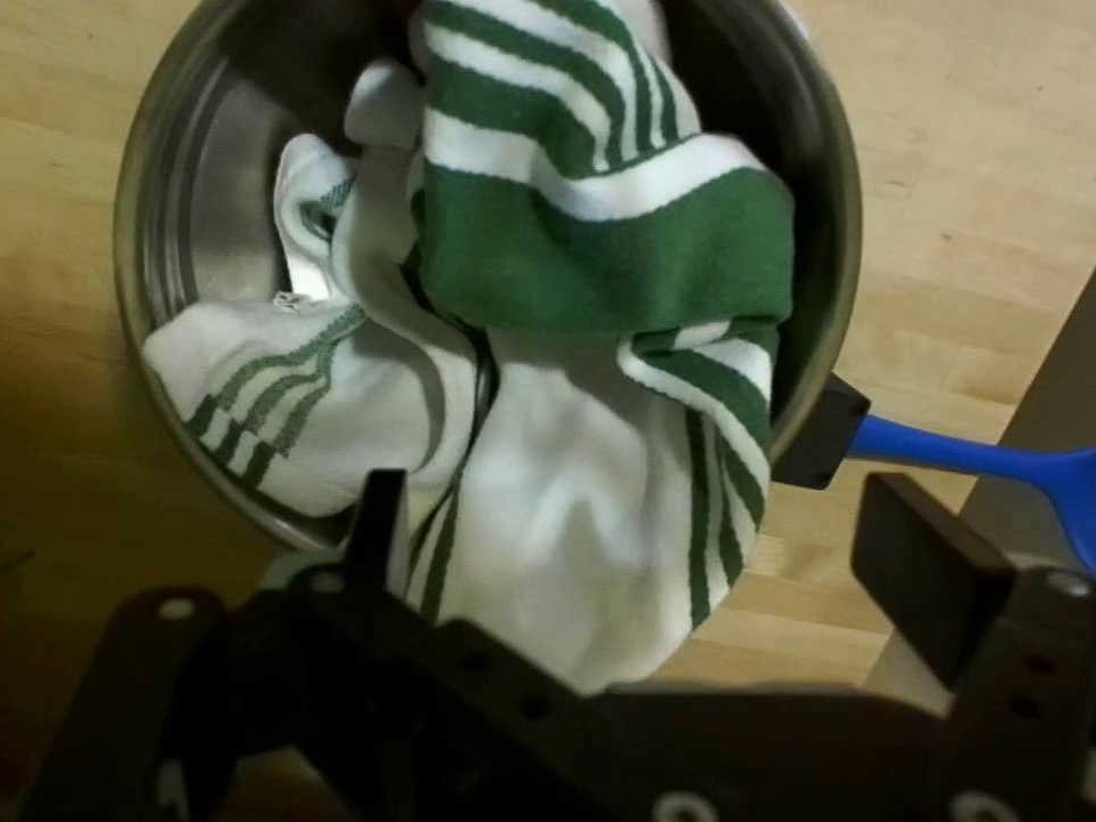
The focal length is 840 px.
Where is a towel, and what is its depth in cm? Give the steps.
Location: (523, 352)
Endpoints: (297, 138), (767, 479)
Span in the image = √((767 - 297)² + (479 - 138)²) = 581 px
True span ≈ 19.9 cm
Distance from the camera = focal length × true span / span in the image = 840 × 19.9 / 581 = 28.8 cm
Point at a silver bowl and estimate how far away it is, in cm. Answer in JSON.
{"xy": [264, 61], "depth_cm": 26.3}
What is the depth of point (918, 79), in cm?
33.7
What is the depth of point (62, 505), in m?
0.394
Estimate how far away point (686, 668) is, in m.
0.462
